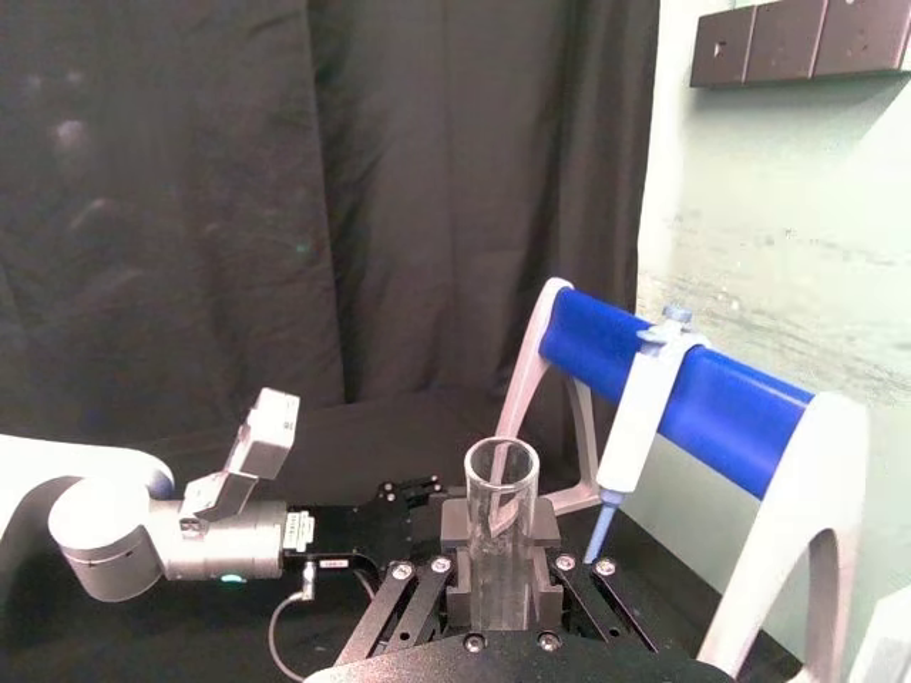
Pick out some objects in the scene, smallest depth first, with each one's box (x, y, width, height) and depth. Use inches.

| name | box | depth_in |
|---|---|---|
| dark wall switch box | [746, 0, 81, 84] | 25.3 |
| black curtain | [0, 0, 658, 443] | 27.2 |
| dark wall switch box | [690, 6, 66, 81] | 28.1 |

